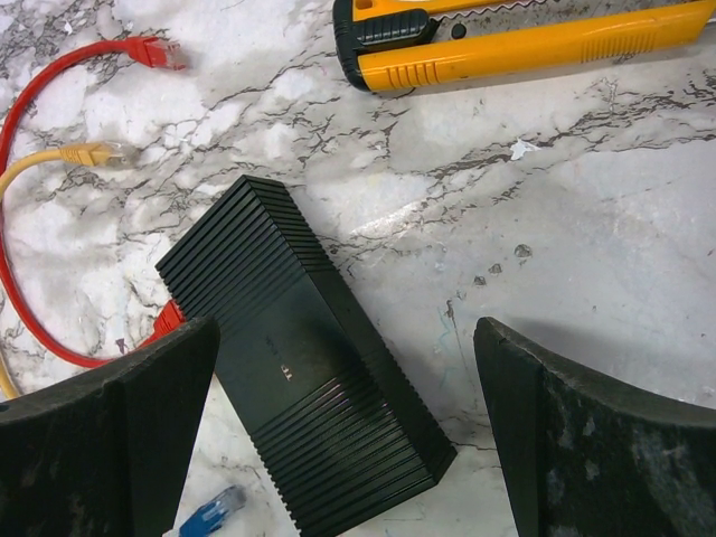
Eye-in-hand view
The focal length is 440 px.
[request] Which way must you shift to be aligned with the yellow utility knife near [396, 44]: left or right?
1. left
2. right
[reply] 2.
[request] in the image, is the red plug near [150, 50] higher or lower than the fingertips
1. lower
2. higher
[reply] 2.
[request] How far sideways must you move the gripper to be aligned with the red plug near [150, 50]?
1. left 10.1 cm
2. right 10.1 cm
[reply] 1.
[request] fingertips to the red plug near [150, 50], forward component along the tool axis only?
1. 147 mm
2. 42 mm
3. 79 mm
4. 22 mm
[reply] 1.
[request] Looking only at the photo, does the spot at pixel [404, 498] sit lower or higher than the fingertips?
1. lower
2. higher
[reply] 1.
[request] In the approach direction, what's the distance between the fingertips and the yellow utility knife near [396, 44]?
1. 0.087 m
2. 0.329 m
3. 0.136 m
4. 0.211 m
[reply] 1.
